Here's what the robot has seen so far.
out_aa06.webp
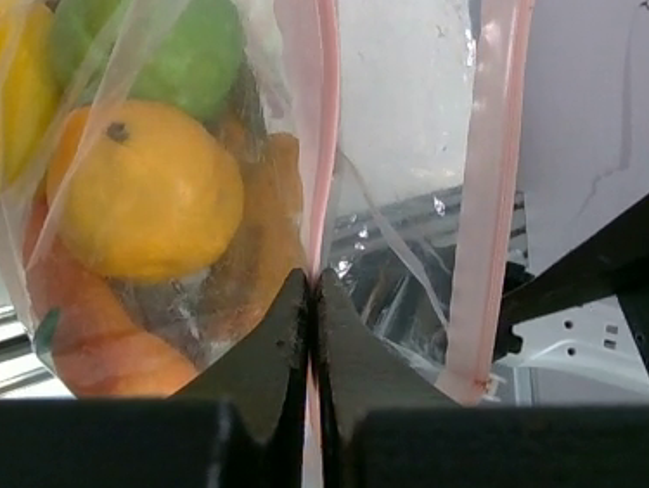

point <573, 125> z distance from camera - 734 mm
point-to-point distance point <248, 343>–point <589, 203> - 712 mm
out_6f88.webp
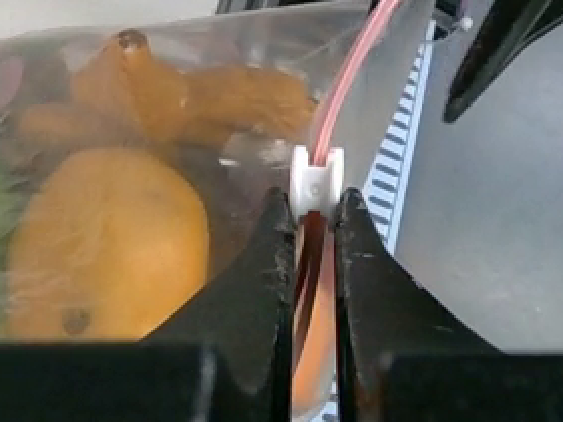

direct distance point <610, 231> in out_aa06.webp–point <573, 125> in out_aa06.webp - 552 mm
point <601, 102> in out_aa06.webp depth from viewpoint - 708 mm
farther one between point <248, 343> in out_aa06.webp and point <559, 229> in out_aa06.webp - point <559, 229> in out_aa06.webp
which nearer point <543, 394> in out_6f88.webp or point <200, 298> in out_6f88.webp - point <543, 394> in out_6f88.webp
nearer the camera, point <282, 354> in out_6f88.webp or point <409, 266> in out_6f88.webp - point <282, 354> in out_6f88.webp
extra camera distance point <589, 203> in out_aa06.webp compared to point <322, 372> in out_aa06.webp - 652 mm
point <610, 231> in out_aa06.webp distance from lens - 227 mm
